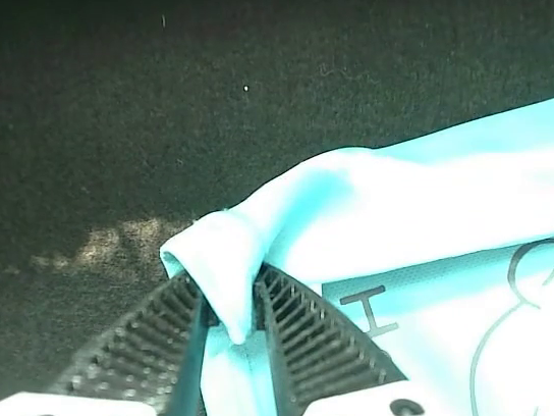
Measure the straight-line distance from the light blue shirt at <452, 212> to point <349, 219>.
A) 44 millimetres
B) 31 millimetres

B)

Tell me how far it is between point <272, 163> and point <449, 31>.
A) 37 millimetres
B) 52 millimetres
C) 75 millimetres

C)

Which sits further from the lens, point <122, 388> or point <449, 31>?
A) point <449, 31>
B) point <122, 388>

A)

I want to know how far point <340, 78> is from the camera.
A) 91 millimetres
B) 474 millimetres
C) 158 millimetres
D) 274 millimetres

C)

